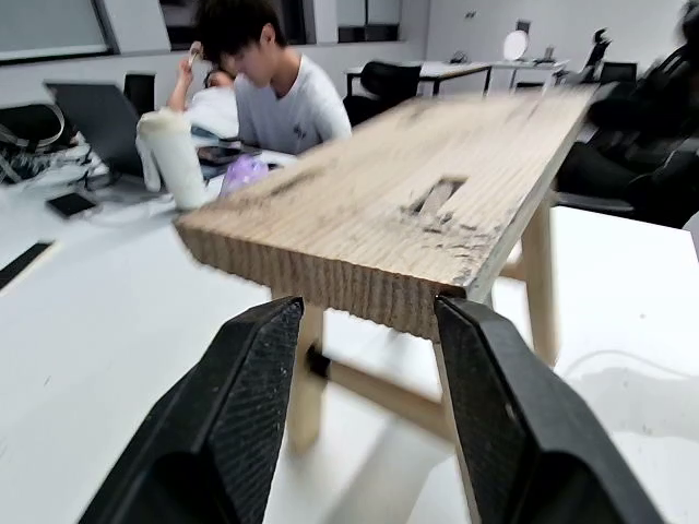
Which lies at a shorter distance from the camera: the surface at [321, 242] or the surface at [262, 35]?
The surface at [321, 242]
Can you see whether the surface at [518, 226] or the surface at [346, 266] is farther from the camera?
The surface at [518, 226]
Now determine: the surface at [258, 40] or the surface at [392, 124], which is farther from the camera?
The surface at [258, 40]
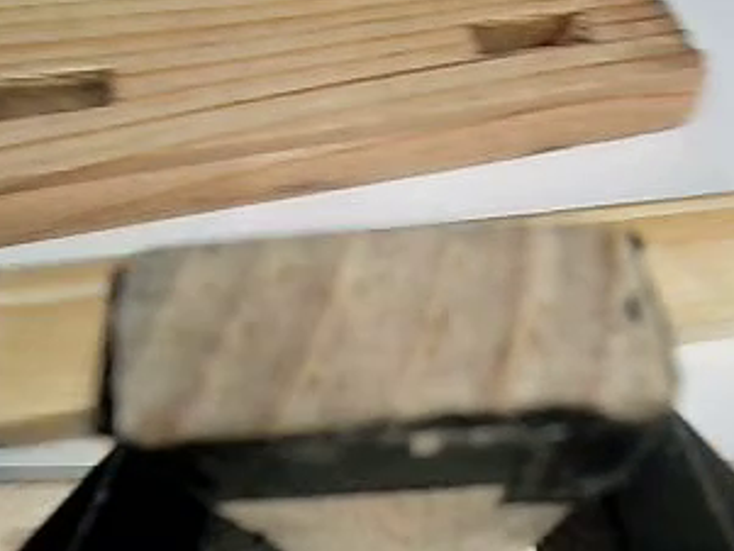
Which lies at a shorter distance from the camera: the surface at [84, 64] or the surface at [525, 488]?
The surface at [525, 488]
